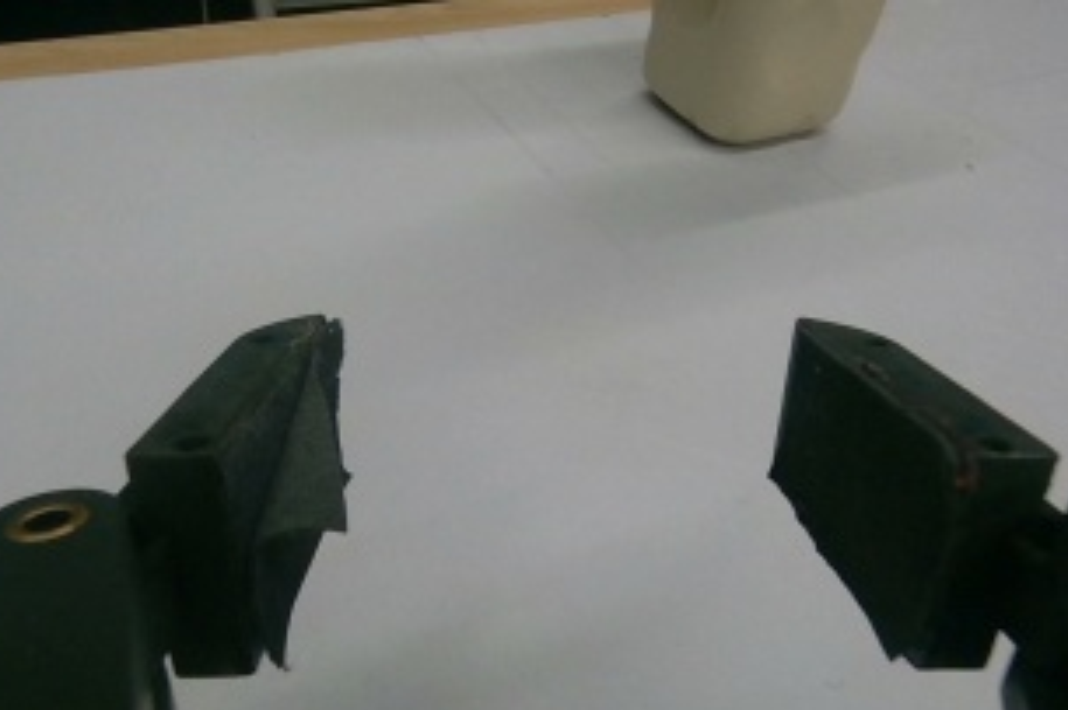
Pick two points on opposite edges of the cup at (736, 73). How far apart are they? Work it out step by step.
Real size ≈ 9.5 cm
Edge pixels: (646, 73), (856, 73)
Size in the image = 856 - 646 = 210 px
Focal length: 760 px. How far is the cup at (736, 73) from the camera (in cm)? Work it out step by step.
Distance = focal length * real size / size in the image = 760 * 9.5 / 210 = 34.4 cm
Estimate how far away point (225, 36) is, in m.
0.44
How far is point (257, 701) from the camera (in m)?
0.16
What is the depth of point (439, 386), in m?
0.23
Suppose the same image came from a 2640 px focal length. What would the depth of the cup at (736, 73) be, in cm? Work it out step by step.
Distance = focal length * real size / size in the image = 2640 * 9.5 / 210 = 119.4 cm
